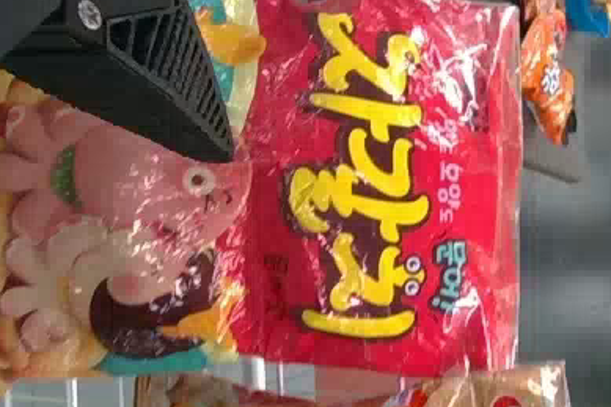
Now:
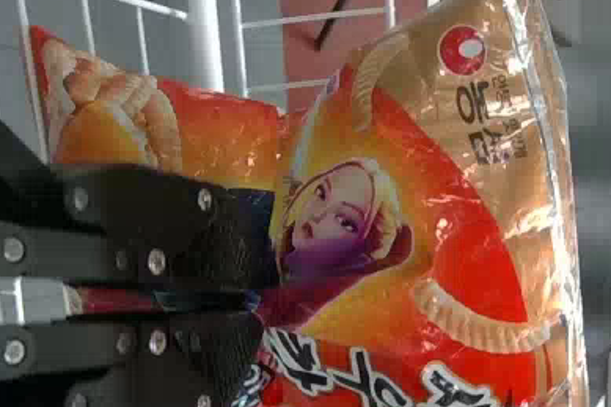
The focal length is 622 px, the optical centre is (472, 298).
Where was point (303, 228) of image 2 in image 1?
moved
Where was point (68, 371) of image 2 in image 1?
on the gripper
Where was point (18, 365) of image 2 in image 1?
on the gripper
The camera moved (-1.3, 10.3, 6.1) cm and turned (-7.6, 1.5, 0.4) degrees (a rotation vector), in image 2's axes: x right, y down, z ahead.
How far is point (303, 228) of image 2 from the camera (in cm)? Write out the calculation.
In image 1: it moved, so can't triangulate
Estimated depth ≈ 18.9 cm
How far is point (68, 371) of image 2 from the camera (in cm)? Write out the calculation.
In image 1: it moves with the camera, so can't triangulate
Estimated depth ≈ 11.5 cm
